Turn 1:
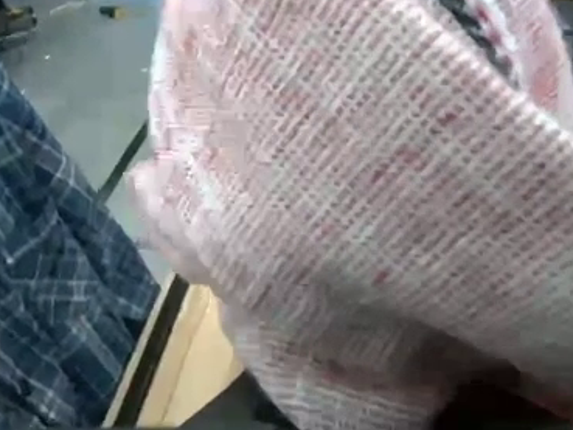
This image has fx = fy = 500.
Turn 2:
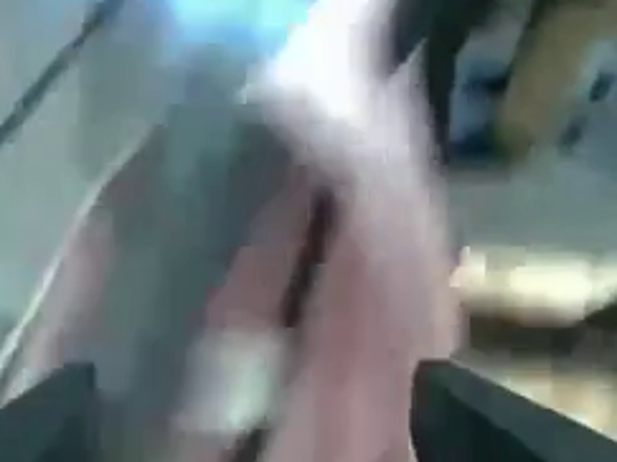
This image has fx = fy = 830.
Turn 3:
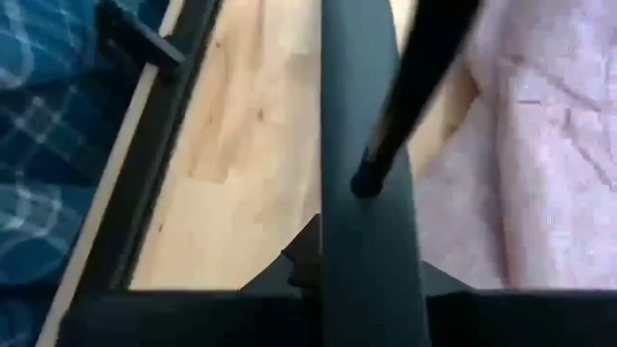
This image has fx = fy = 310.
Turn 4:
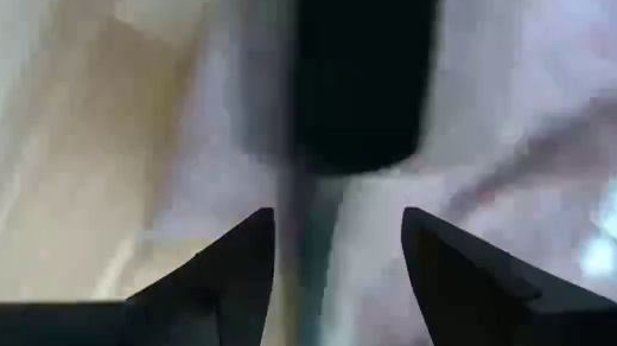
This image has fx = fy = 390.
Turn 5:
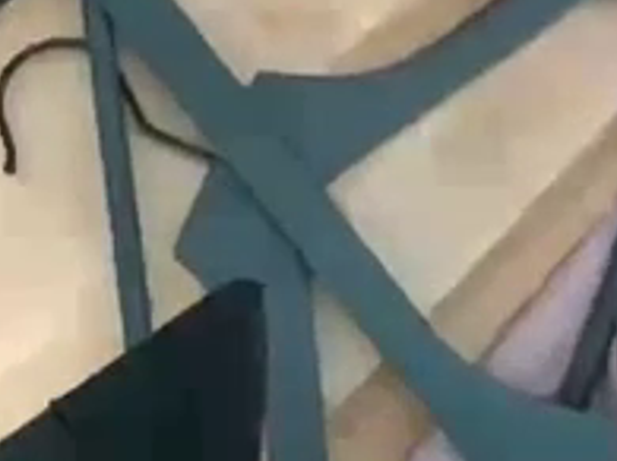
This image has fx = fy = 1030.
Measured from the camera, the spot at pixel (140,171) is 37.4 cm away.
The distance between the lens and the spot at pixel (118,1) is 37.5 cm.
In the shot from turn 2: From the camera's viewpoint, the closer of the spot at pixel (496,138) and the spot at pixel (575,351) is the spot at pixel (575,351).
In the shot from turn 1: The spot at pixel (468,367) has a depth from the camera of 6.5 cm.
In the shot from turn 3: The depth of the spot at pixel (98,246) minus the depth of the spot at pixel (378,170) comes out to 14.5 cm.
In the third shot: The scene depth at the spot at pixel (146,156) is 21.7 cm.
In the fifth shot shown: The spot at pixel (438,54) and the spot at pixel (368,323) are 10.6 cm apart.
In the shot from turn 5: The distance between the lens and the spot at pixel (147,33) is 37.4 cm.
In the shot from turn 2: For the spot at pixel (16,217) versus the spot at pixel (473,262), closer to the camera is the spot at pixel (473,262).
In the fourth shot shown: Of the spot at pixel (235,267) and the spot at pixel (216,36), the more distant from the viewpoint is the spot at pixel (216,36).
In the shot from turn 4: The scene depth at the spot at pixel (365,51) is 16.6 cm.
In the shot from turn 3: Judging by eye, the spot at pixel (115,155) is 21.4 cm from the camera.
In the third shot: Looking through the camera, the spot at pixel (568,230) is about 17.4 cm away.
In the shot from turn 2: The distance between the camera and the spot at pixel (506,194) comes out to 255.2 cm.
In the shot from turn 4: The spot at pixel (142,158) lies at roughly 16.6 cm from the camera.
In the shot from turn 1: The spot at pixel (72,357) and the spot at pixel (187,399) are 15.1 cm apart.
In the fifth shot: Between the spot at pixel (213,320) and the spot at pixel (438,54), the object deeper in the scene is the spot at pixel (438,54).
